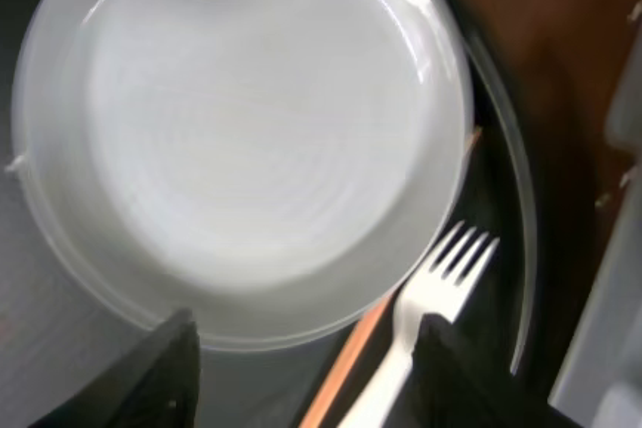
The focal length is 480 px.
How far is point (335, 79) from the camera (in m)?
0.206
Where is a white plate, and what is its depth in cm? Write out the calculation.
Position in the image: (243, 94)
Edge pixels: (14, 122), (471, 122)
Span in pixels = 471 - 14 = 457 px
Actual span ≈ 19.7 cm
Depth = focal length · actual span / span in pixels = 480 · 19.7 / 457 = 20.7 cm
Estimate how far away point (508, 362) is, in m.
0.200
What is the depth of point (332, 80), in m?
0.207
